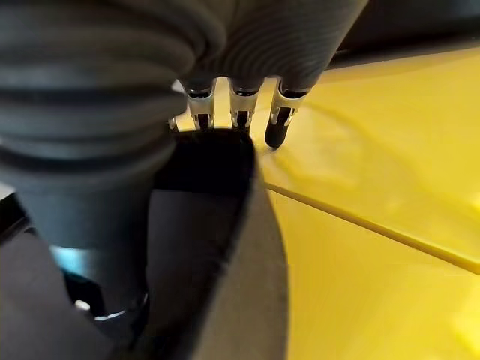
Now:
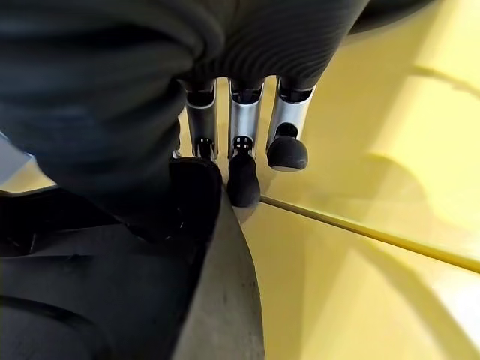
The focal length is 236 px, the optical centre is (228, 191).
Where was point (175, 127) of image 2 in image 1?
on the gripper
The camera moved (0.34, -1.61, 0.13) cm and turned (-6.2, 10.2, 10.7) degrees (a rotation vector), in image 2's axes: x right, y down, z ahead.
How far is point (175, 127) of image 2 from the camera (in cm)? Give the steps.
In image 1: it moves with the camera, so can't triangulate
Depth by eye ≈ 6.7 cm
